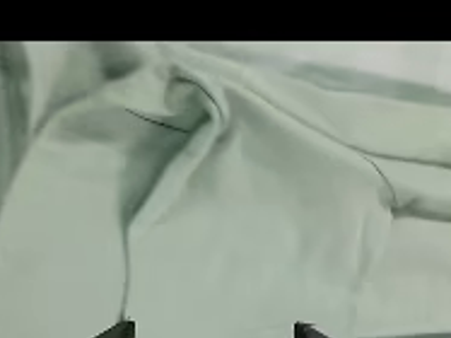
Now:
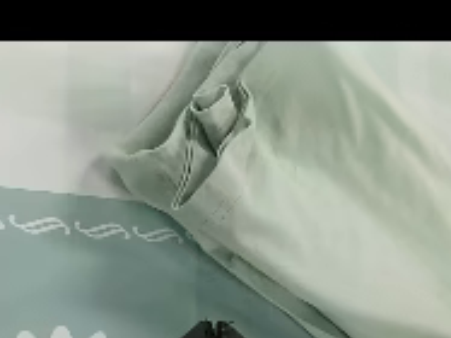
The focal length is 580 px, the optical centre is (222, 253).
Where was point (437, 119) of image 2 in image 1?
out of view
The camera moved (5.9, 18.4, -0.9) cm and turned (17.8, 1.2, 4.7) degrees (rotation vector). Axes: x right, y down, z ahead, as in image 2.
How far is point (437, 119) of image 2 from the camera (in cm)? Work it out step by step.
In image 1: out of view, so can't triangulate
Estimated depth ≈ 50.1 cm
